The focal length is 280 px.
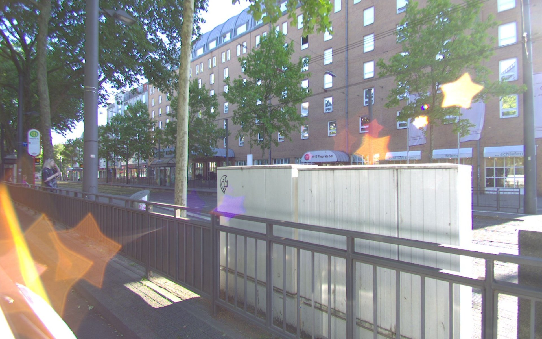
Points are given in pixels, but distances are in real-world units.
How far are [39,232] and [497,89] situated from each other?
15.9m

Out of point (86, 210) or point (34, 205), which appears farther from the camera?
point (34, 205)

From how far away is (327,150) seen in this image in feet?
108

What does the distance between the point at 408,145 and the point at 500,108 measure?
716 cm

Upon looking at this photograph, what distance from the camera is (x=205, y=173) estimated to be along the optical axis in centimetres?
4934

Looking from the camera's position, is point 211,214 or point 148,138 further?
point 148,138

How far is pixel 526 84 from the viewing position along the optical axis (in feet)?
37.4

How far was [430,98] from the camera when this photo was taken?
42.1ft

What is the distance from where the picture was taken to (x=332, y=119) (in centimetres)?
3212

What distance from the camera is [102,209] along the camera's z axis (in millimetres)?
4868

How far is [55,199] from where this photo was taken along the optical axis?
7.28m

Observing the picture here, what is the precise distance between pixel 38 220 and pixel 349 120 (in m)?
28.2

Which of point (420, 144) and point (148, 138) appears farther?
point (148, 138)

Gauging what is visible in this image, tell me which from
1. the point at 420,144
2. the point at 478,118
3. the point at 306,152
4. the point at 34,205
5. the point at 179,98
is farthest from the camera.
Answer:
the point at 306,152

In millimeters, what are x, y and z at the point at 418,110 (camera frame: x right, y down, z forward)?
(7551, -2797, 14013)

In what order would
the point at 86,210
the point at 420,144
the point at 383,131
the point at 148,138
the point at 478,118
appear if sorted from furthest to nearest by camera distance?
the point at 148,138
the point at 383,131
the point at 420,144
the point at 478,118
the point at 86,210

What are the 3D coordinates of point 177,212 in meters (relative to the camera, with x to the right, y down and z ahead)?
(-3.40, 1.61, 10.70)

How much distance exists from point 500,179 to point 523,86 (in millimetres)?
20048

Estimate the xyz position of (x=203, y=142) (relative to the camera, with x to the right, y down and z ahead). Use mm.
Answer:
(-6592, -2627, 29166)

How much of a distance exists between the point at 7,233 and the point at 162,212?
4.20m

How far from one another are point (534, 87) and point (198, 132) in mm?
27737

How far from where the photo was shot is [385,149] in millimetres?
28056

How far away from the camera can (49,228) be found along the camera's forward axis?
723cm
